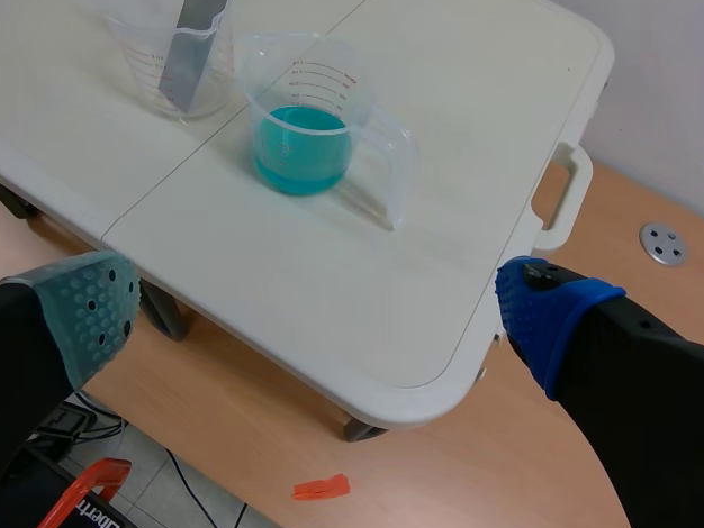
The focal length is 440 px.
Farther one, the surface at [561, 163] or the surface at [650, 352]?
surface at [561, 163]
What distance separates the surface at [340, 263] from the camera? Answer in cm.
34.7
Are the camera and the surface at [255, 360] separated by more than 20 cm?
yes
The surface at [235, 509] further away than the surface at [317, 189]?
yes
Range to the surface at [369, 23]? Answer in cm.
49.0
